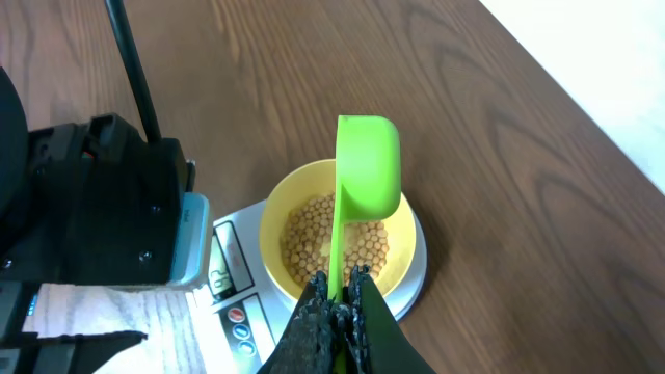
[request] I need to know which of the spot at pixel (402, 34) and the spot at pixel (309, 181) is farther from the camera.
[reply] Of the spot at pixel (402, 34) and the spot at pixel (309, 181), the one sitting further away is the spot at pixel (402, 34).
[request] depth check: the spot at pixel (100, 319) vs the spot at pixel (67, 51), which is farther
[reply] Ranking the spot at pixel (100, 319) and the spot at pixel (67, 51) by depth, the farther comes out as the spot at pixel (67, 51).
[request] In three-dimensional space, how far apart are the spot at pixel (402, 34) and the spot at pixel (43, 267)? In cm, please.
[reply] The distance of the spot at pixel (402, 34) from the spot at pixel (43, 267) is about 44.8 centimeters.
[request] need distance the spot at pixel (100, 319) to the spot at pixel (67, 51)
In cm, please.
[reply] The distance separating the spot at pixel (100, 319) and the spot at pixel (67, 51) is roughly 35.1 centimeters.
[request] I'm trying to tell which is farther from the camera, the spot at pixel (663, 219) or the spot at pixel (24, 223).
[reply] Between the spot at pixel (663, 219) and the spot at pixel (24, 223), the one lying at greater depth is the spot at pixel (663, 219).
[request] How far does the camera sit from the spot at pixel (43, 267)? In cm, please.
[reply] The distance from the camera to the spot at pixel (43, 267) is 12.9 centimeters.
